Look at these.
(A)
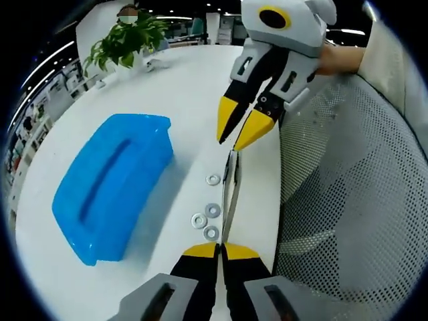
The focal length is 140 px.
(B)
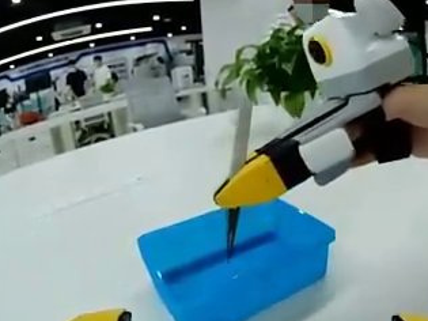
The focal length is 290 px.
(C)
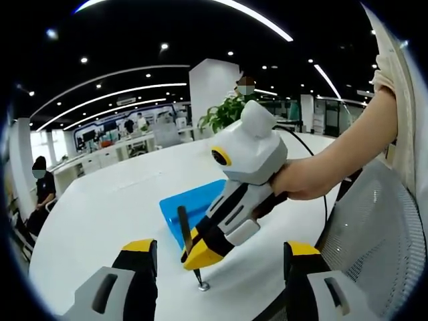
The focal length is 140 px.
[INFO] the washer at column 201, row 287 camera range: 15.1 cm
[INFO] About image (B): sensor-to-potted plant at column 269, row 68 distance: 71.3 cm
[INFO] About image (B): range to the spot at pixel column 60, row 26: 433.5 cm
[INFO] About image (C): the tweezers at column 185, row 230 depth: 13.9 cm
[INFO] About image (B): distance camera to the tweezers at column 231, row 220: 20.7 cm
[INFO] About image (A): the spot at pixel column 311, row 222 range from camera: 14.7 cm
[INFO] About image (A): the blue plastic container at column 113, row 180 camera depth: 15.1 cm
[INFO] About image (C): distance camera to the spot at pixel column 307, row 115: 434.3 cm
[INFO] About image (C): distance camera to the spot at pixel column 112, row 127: 374.8 cm
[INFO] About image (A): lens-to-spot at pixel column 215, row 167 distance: 17.1 cm
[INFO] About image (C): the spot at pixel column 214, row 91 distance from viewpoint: 271.2 cm
